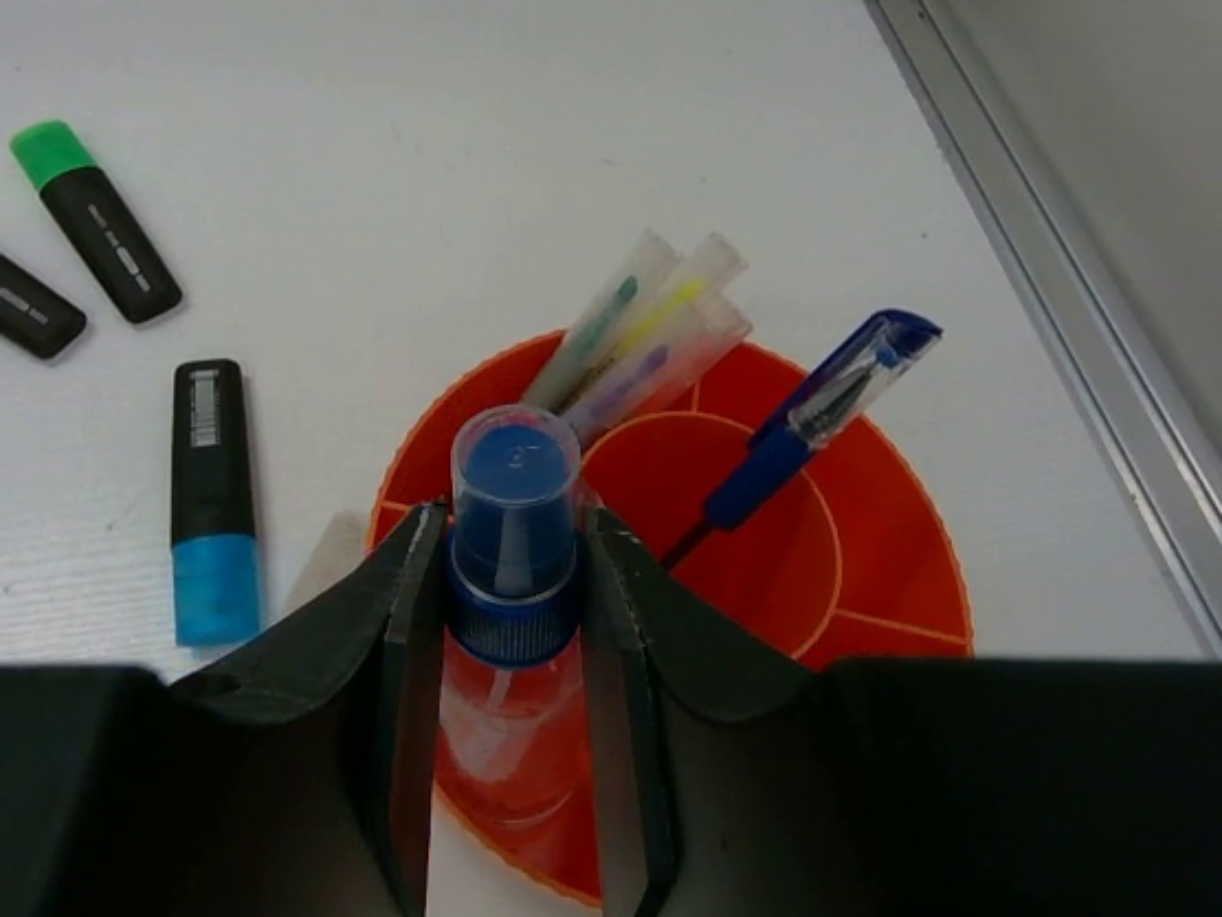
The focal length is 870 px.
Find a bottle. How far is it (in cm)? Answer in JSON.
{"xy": [510, 748], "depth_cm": 15.1}
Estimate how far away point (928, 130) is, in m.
0.443
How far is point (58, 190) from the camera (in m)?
0.344
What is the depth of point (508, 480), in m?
0.114
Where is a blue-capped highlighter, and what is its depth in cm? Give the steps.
Location: (214, 498)
Endpoints: (172, 504), (251, 500)
Span in the image = sqrt((251 - 172)^2 + (504 - 500)^2) = 79 px
Actual span ≈ 2.6 cm
Depth = focal length * actual span / span in the image = 870 * 2.6 / 79 = 28.6 cm
